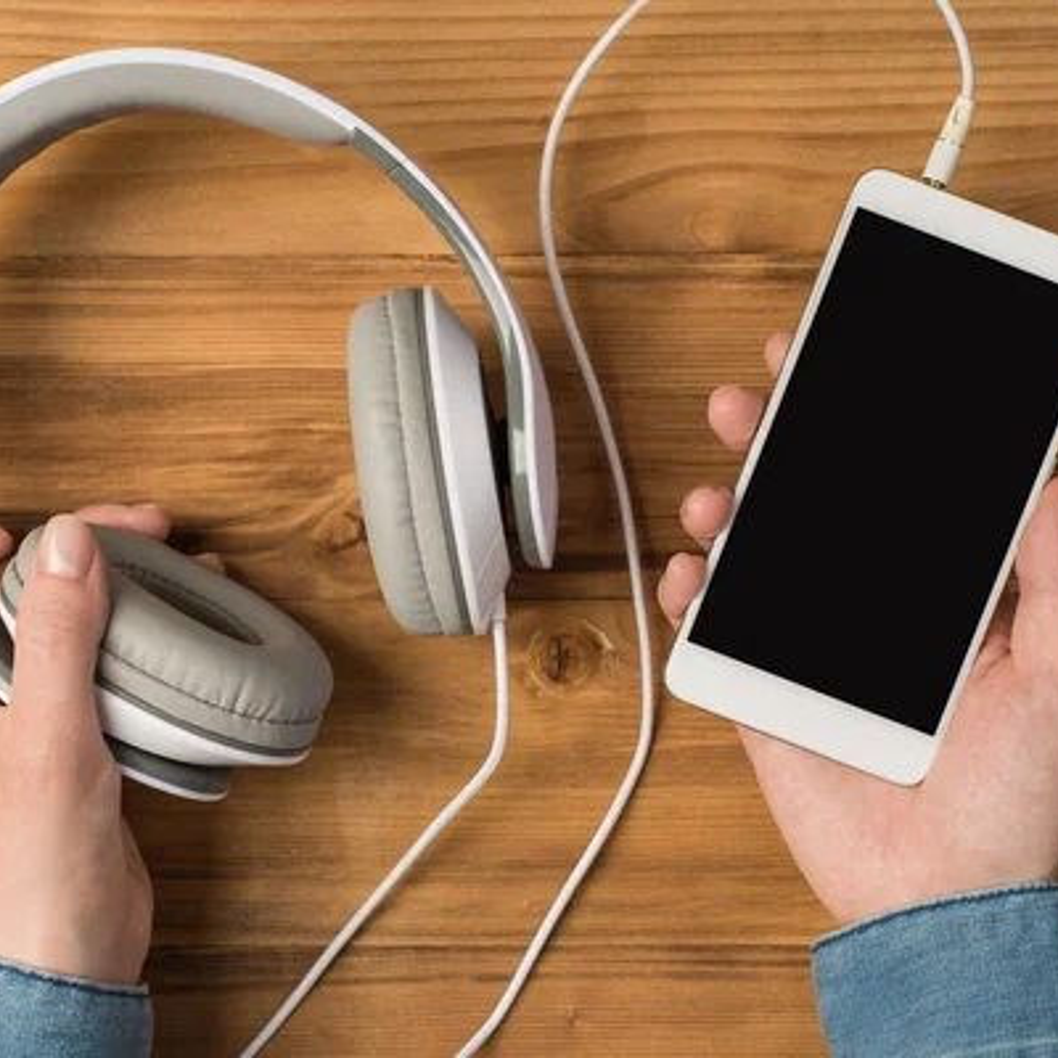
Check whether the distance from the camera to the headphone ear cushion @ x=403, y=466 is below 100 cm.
Yes.

